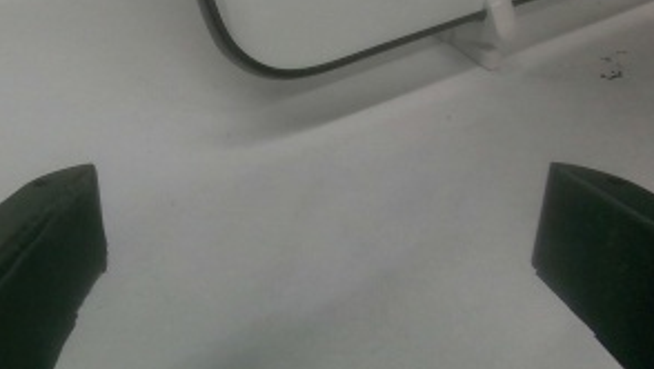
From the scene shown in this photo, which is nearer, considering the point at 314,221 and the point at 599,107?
the point at 314,221

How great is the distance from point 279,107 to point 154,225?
0.252ft

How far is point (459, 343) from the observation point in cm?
15.5

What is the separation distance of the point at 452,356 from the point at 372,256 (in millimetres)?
39

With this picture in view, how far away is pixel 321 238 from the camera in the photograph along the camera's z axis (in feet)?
0.567

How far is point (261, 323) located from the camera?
5.98 inches

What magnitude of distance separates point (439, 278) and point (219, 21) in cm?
11.8

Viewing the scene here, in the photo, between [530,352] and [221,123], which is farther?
[221,123]

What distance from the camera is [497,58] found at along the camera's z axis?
0.775 feet

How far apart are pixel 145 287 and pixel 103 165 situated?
0.059 m

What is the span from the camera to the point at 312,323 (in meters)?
0.154

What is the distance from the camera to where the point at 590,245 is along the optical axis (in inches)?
3.44

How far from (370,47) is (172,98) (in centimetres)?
9.0

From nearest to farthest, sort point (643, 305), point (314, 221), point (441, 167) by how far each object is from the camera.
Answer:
point (643, 305), point (314, 221), point (441, 167)

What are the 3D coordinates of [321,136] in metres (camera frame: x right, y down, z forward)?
(-0.003, -0.020, 0.204)

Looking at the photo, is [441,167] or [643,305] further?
[441,167]

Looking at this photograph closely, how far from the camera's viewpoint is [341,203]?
183mm

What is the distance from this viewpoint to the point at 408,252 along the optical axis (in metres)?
0.173

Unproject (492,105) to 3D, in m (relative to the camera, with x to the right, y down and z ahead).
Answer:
(0.074, -0.036, 0.225)

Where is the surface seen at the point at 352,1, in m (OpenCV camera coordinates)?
(0.010, -0.073, 0.189)

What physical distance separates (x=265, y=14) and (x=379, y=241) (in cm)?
9.2

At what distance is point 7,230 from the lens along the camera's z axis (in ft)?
0.209

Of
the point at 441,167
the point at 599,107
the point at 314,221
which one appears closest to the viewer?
the point at 314,221
